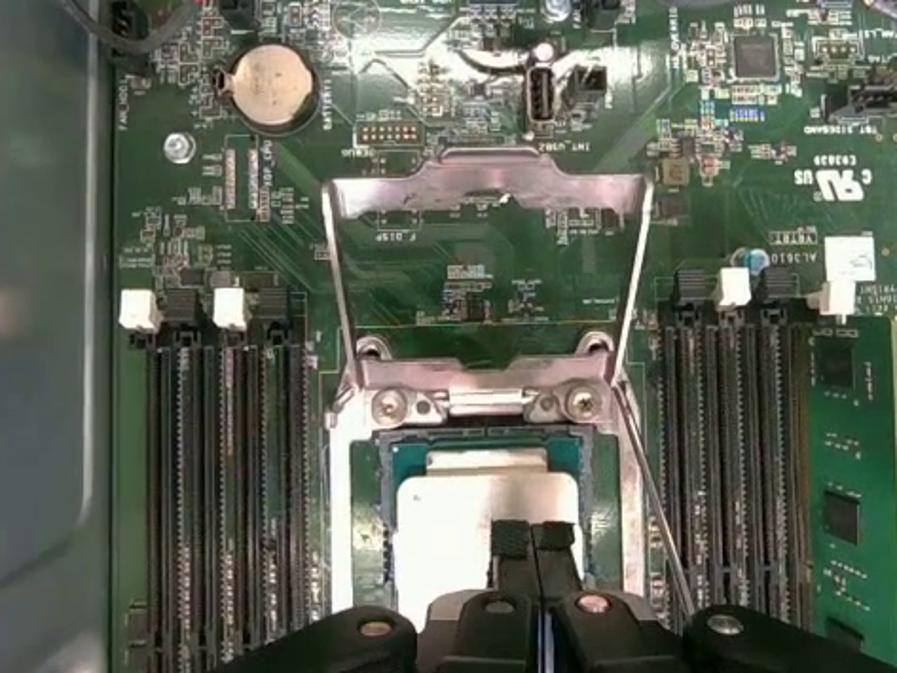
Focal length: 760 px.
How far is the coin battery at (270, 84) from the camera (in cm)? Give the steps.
Real span ~ 2.3 cm
Endpoints: (240, 54), (308, 122)
Span in the image = sqrt((308 - 240)**2 + (122 - 54)**2) = 96 px
Depth = focal length * real span / span in the image = 760 * 2.3 / 96 = 18.2 cm
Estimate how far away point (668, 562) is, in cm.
18.3
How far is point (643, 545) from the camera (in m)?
0.183
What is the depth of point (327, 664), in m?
0.097
